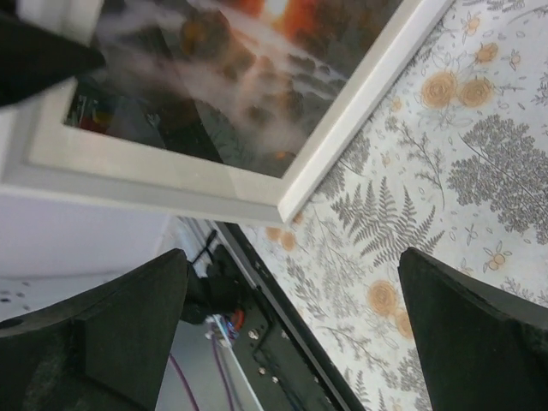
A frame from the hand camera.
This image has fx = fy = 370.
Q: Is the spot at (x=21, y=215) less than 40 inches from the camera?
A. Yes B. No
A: A
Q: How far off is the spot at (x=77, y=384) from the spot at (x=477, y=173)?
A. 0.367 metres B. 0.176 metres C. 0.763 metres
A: A
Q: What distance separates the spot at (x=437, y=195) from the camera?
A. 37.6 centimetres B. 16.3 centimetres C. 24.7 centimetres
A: A
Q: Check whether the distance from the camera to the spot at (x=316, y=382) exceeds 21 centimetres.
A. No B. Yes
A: B
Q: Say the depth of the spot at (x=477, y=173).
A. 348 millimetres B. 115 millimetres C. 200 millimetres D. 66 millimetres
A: A
